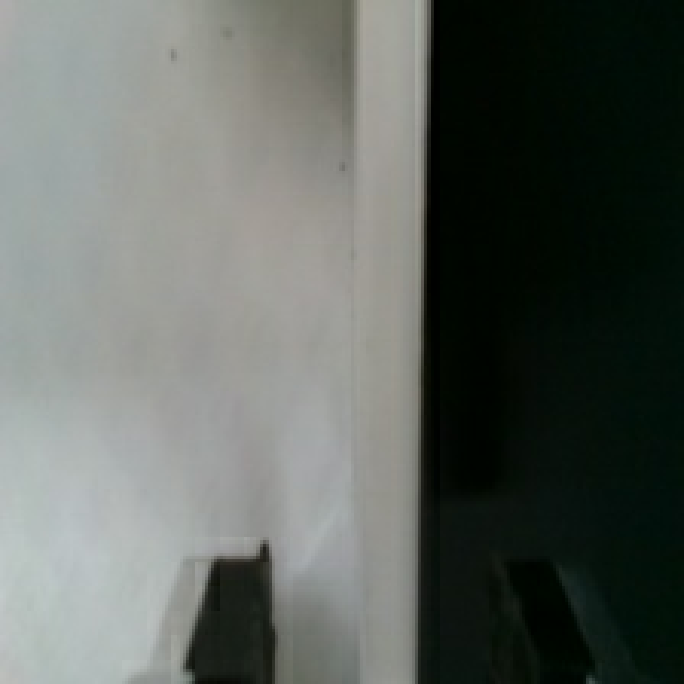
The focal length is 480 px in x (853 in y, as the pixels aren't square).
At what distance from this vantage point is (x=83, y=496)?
0.09 metres

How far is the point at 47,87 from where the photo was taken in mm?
74

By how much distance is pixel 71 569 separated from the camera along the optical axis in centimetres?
9.1

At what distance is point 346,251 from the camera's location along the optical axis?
0.08 m

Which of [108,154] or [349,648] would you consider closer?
[108,154]

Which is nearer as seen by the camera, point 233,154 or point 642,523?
point 233,154

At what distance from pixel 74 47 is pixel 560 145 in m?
0.08

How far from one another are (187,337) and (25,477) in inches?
1.31

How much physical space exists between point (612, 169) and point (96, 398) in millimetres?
93

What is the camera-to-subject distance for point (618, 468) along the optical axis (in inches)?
3.80

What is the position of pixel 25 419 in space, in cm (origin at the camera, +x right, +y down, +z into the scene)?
(-5.6, 0.8, 8.4)

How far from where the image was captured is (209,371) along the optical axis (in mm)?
85

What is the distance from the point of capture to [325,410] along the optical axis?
88 mm

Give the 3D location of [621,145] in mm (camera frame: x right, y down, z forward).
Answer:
(48, -19, 84)

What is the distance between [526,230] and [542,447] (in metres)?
0.03

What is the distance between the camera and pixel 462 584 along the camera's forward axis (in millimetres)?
92

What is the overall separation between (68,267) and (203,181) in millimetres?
24

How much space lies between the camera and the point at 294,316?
8.4 centimetres

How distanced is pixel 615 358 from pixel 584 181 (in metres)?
0.02

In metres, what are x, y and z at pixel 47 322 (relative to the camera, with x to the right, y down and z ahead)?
(-0.050, -0.001, 0.081)

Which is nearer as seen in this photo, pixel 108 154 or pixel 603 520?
pixel 108 154
